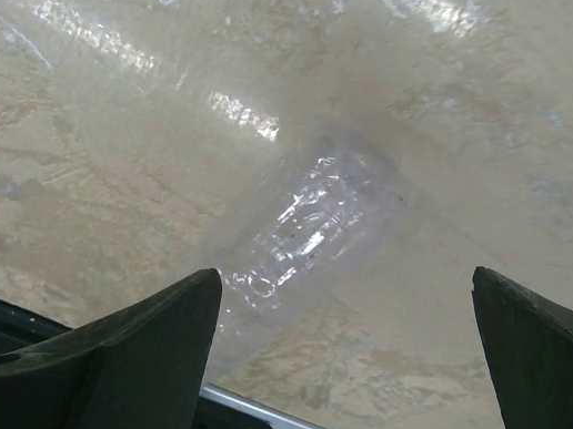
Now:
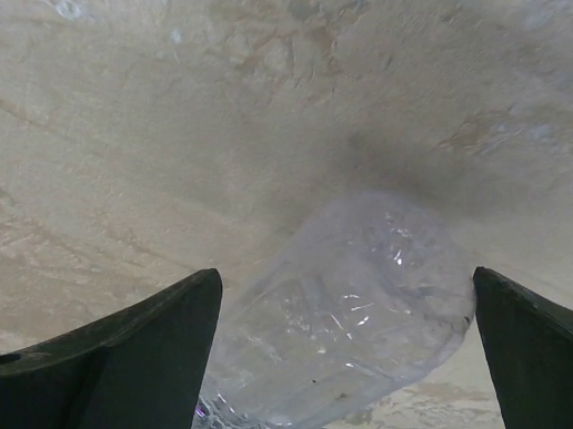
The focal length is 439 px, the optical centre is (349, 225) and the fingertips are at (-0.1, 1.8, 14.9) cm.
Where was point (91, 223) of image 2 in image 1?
[132, 159]
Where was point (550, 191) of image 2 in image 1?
[461, 151]
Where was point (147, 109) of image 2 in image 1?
[198, 68]
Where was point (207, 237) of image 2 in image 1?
[216, 178]
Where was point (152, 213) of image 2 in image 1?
[180, 153]
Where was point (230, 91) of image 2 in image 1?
[255, 59]
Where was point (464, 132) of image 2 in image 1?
[402, 100]
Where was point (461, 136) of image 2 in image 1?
[400, 103]
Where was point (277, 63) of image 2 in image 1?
[287, 43]
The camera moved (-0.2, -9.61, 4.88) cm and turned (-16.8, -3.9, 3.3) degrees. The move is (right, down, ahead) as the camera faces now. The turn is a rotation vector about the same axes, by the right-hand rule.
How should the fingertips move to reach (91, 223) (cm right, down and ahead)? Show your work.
In image 1: (132, 159)
Lens distortion: small
Without the rotation = (132, 159) rotated by (16.8, 3.9, -3.3) degrees = (144, 35)
Shift in y = 35 − 223 = -188 px
Pixels from centre = 35 − 225 = -190 px
Depth = (focal length × move down − pixels from centre × move ahead) ÷ shift = (439 × (-9.61) − (-190) × 4.88) ÷ (-188) = (-4218.79 − (-927.2)) ÷ (-188) = -3291.59 ÷ (-188) = 17.5 cm
Right of the camera = (x − centre x) × depth ÷ focal length = (91 − 349) × 17.5 ÷ 439 = -10.3 cm
Down from the camera = (y − centre y) × depth ÷ focal length = (223 − 225) × 17.5 ÷ 439 = -0.1 cm
Offset = (right, down, depth) − fingertips = (-10.3, -0.1, 17.5) − (-0.1, 1.8, 14.9) = (-10.2, -1.9, 2.6) cm
Between the fingers? no
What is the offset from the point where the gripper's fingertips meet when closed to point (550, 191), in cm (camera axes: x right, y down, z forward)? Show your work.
In image 1: (461, 151)
Lens distortion: small
Without the rotation = (461, 151) rotated by (16.8, 3.9, -3.3) degrees = (498, -4)
Shift in y = -4 − 191 = -195 px
Pixels from centre = -4 − 225 = -229 px
Depth = (focal length × move down − pixels from centre × move ahead) ÷ shift = (439 × (-9.61) − (-229) × 4.88) ÷ (-195) = (-4218.79 − (-1117.52)) ÷ (-195) = -3101.27 ÷ (-195) = 15.9 cm
Right of the camera = (x − centre x) × depth ÷ focal length = (550 − 349) × 15.9 ÷ 439 = 7.3 cm
Down from the camera = (y − centre y) × depth ÷ focal length = (191 − 225) × 15.9 ÷ 439 = -1.2 cm
Offset = (right, down, depth) − fingertips = (7.3, -1.2, 15.9) − (-0.1, 1.8, 14.9) = (7.4, -3.0, 1.0) cm
Between the fingers? no
